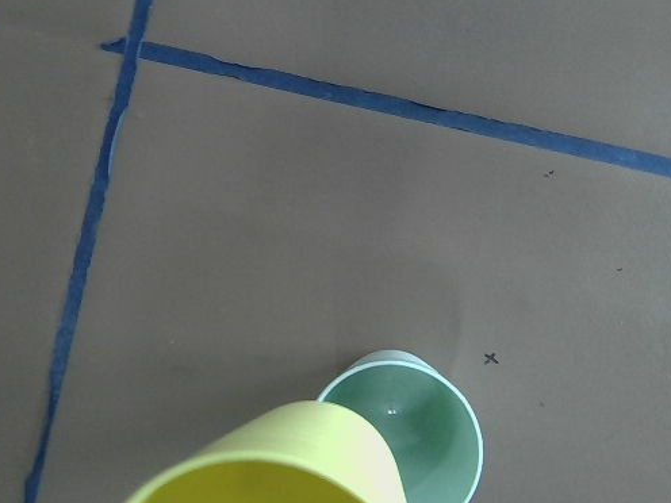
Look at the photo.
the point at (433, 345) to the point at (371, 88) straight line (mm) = 146
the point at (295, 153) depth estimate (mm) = 348
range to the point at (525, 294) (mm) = 341
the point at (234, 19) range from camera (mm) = 349
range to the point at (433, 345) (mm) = 346
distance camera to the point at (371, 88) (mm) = 344
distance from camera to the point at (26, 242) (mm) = 363
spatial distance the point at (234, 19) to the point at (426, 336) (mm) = 206
